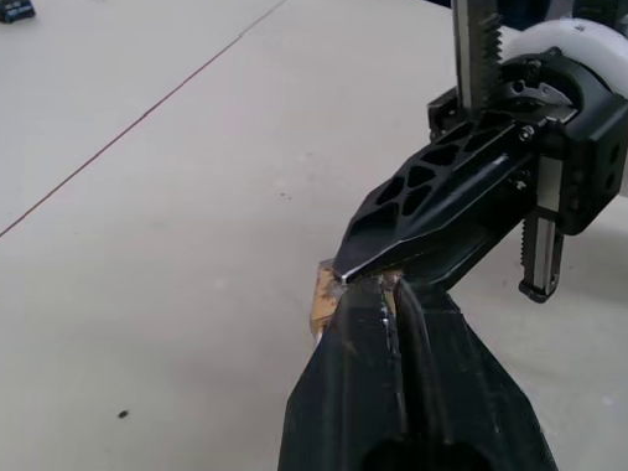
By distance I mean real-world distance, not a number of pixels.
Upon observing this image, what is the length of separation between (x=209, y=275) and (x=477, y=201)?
0.141 meters

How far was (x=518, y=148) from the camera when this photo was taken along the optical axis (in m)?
0.139

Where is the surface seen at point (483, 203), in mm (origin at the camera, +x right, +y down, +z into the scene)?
(46, -9, 131)

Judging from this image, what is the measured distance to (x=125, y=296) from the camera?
21.2 cm

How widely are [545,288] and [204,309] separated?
139 millimetres

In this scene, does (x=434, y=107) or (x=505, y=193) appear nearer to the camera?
(x=505, y=193)

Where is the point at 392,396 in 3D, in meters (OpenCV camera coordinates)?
(0.010, 0.020, 0.060)

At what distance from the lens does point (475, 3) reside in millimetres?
136

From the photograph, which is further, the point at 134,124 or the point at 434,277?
the point at 134,124

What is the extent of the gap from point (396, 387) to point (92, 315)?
173 mm

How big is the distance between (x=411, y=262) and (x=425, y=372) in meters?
0.061

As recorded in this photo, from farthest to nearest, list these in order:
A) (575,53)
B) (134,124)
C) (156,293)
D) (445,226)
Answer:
(134,124) > (156,293) > (575,53) > (445,226)

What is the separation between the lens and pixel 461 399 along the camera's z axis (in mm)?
60

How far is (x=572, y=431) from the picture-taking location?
0.199 metres

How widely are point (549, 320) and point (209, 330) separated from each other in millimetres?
171

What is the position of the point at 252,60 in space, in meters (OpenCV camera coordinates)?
(-0.050, -0.142, 0.404)

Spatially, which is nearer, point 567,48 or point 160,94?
point 567,48

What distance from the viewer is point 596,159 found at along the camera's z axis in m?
0.132

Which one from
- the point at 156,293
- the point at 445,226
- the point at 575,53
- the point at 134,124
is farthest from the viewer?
the point at 134,124

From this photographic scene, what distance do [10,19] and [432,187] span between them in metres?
0.358

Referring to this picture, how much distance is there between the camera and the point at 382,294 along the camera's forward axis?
0.270 ft

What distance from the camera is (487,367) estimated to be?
0.066 metres

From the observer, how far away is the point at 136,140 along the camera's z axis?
0.969 ft
